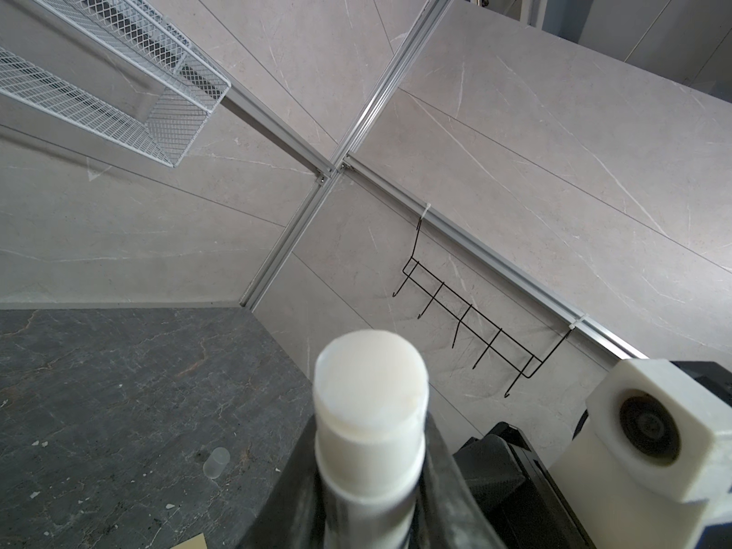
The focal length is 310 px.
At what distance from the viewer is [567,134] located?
63.5 centimetres

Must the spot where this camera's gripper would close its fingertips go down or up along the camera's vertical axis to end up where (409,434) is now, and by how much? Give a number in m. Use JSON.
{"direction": "up", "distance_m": 0.019}

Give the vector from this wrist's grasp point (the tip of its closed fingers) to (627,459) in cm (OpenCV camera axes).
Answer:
(9.1, 1.4, 1.3)

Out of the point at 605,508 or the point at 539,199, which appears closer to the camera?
the point at 605,508

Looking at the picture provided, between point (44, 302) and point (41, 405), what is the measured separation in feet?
0.623

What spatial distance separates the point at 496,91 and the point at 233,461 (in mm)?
859

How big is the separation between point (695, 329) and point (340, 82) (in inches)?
32.73

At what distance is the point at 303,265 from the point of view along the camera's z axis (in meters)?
0.861

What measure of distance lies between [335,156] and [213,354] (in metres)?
0.533

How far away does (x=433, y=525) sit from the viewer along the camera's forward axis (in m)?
0.065

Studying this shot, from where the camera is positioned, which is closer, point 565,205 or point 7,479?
point 7,479

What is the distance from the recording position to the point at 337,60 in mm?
645

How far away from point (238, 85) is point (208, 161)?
0.141 metres

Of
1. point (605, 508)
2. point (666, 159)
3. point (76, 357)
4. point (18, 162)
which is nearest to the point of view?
point (605, 508)

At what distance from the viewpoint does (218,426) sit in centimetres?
49.7

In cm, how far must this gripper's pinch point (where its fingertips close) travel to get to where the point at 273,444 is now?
51.9

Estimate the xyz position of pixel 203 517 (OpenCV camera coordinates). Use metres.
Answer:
(-0.195, 0.272, 0.385)

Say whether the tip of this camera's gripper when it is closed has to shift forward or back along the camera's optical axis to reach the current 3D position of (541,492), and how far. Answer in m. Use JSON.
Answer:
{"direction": "forward", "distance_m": 0.037}

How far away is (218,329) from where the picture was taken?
0.692 meters

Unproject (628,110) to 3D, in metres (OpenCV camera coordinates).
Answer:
(0.530, -0.310, 0.594)

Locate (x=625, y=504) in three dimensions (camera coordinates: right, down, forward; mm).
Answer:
(97, 80, 117)

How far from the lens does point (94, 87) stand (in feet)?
1.280

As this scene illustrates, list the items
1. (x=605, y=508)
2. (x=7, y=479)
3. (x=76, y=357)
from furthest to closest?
(x=76, y=357)
(x=7, y=479)
(x=605, y=508)

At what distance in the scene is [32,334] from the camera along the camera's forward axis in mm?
429

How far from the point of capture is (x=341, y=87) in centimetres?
69.7

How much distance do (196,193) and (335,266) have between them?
1.183 ft

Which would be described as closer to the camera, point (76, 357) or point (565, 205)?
point (76, 357)
